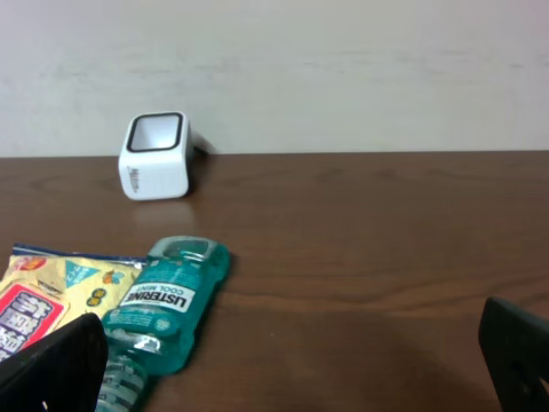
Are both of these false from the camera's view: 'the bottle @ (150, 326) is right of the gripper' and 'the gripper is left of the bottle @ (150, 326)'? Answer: yes
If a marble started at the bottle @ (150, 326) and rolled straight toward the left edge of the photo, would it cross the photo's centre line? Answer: no
